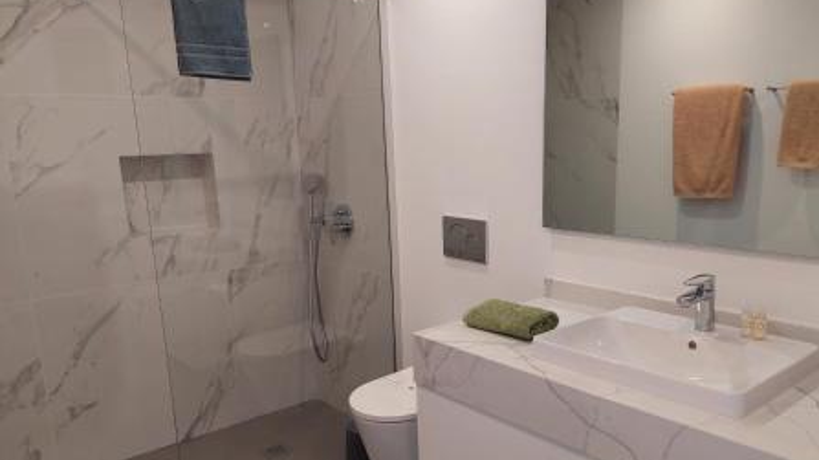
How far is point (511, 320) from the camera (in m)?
1.91
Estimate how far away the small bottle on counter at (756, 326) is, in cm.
173.8
